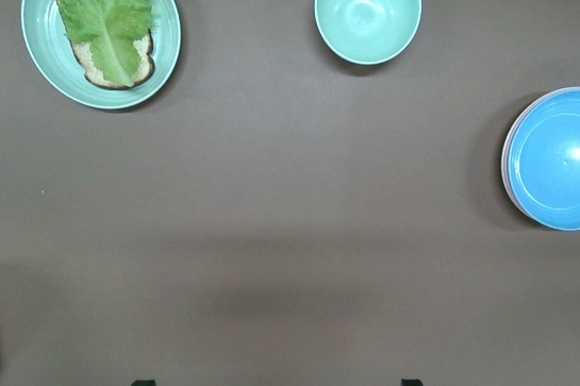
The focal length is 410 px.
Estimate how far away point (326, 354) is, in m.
0.661
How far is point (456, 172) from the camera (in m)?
0.610
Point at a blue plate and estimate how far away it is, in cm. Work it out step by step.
Position in the image: (575, 158)
Endpoints: (571, 87), (571, 230)
Size in the image = 230 - 87 = 143 px
True size ~ 20.6 cm
Distance = focal length * true size / size in the image = 410 * 20.6 / 143 = 59.1 cm
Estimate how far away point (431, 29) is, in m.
0.567
